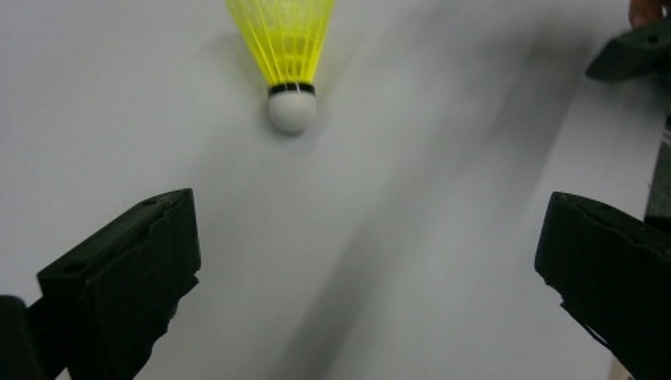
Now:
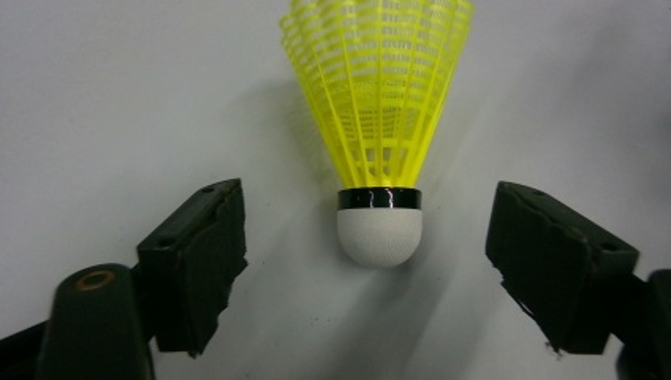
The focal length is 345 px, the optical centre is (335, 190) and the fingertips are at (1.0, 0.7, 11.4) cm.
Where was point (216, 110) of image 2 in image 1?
[190, 56]
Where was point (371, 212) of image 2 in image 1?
[284, 95]
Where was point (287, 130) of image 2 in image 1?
[238, 67]
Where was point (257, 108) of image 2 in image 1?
[216, 53]
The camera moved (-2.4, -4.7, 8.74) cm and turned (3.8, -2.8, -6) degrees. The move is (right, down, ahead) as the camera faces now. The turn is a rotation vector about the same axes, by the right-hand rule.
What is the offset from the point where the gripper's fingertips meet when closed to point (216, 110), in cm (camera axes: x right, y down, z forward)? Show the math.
Same point in image 1: (190, 56)
Lens distortion: small
Without the rotation = (190, 56) rotated by (-3.8, 2.8, 6) degrees = (226, 71)
Shift in y = 71 - 110 = -39 px
Pixels from centre = 71 - 190 = -119 px
Depth = (focal length * move down - pixels from centre * move ahead) / shift = (345 * (-4.7) - (-119) * 8.74) / (-39) = (-1621.5 - (-1040.06)) / (-39) = -581.44 / (-39) = 14.9 cm
Right of the camera = (x - centre x) * depth / focal length = (216 - 335) * 14.9 / 345 = -5.1 cm
Down from the camera = (y - centre y) * depth / focal length = (110 - 190) * 14.9 / 345 = -3.5 cm
From the fingertips = (right, down, depth) - fingertips = (-5.1, -3.5, 14.9) - (1.0, 0.7, 11.4) = (-6.1, -4.2, 3.5) cm
Would closing now pinch that exact spot? no
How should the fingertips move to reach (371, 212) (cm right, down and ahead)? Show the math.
Same point in image 1: (284, 95)
Lens distortion: small
Without the rotation = (284, 95) rotated by (-3.8, 2.8, 6) degrees = (311, 116)
Shift in y = 116 - 212 = -96 px
Pixels from centre = 116 - 190 = -74 px
Depth = (focal length * move down - pixels from centre * move ahead) / shift = (345 * (-4.7) - (-74) * 8.74) / (-96) = (-1621.5 - (-646.76)) / (-96) = -974.74 / (-96) = 10.2 cm
Right of the camera = (x - centre x) * depth / focal length = (371 - 335) * 10.2 / 345 = 1.1 cm
Down from the camera = (y - centre y) * depth / focal length = (212 - 190) * 10.2 / 345 = 0.7 cm
From the fingertips = (right, down, depth) - fingertips = (1.1, 0.7, 10.2) - (1.0, 0.7, 11.4) = (0.1, 0.0, -1.2) cm
Would closing now pinch that exact spot? yes
